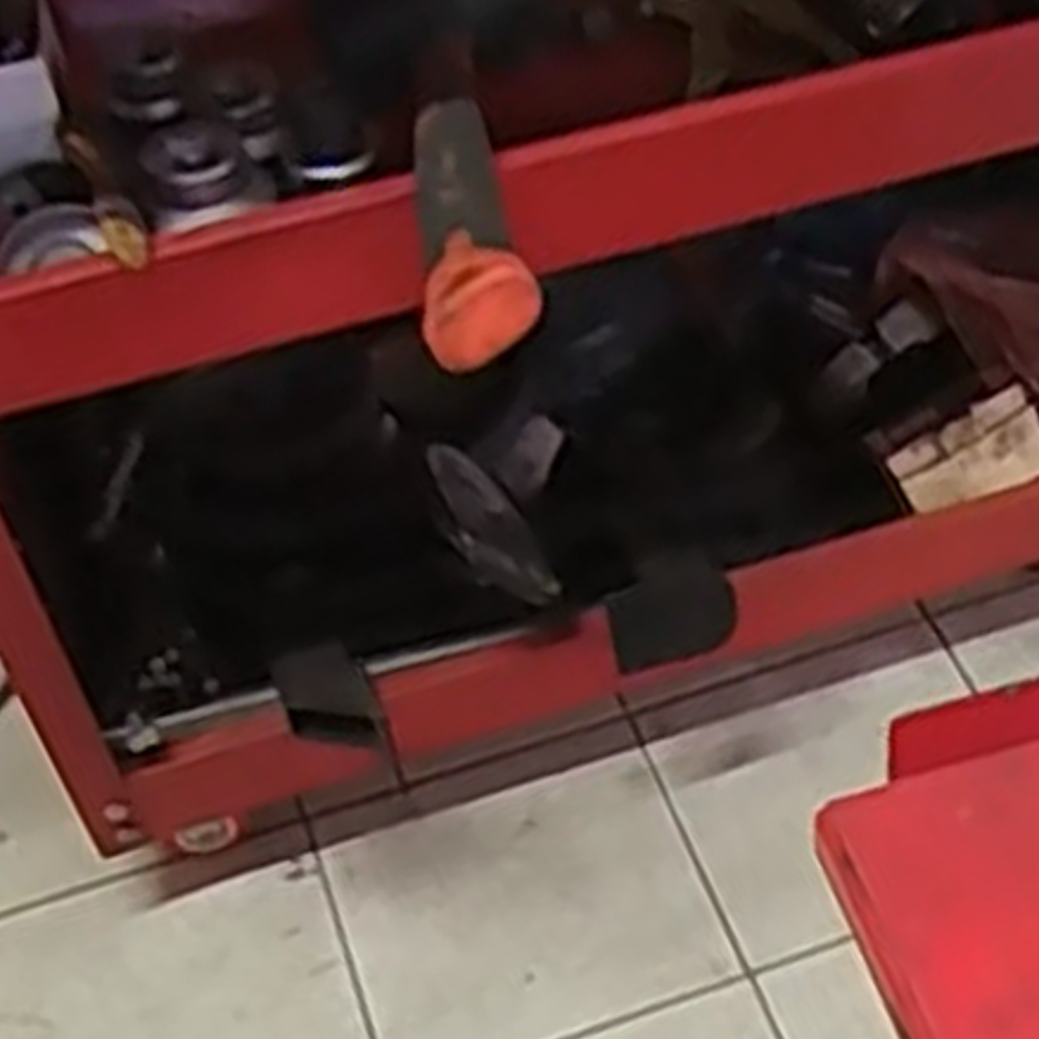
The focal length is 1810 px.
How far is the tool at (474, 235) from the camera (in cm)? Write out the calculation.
Edge pixels: (464, 96), (476, 373)
Real size parallel to the image plane ≈ 10.8 cm
Size in the image = sqrt((476 - 464)^2 + (373 - 96)^2) = 277 px
Depth = focal length * real size / size in the image = 1810 * 10.8 / 277 = 70.6 cm
